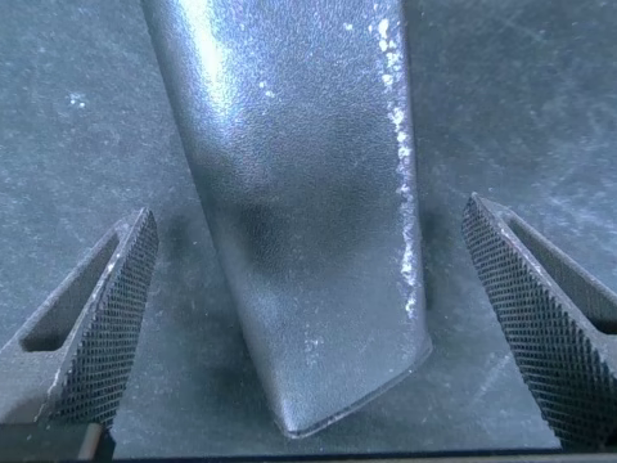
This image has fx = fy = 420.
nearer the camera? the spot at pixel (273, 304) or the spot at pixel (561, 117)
the spot at pixel (273, 304)

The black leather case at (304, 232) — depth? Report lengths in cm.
12.1 cm

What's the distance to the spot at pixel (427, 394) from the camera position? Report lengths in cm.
20.7 cm

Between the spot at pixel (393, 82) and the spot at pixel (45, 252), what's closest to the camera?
the spot at pixel (393, 82)

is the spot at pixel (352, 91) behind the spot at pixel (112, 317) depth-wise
yes

